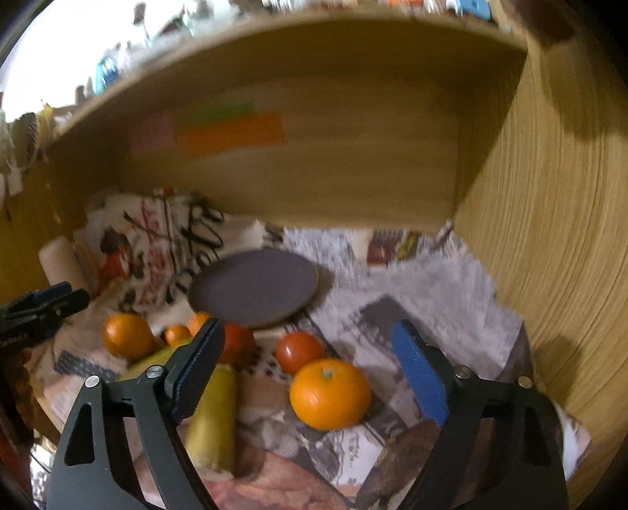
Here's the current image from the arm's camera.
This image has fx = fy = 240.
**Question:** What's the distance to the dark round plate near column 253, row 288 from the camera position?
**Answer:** 35.1 cm

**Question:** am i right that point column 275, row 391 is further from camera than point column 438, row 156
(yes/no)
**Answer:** No

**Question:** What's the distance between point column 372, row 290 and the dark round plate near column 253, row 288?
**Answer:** 17.3 cm

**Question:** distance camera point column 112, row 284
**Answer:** 34.8 cm

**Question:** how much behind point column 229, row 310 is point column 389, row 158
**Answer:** 6.5 cm

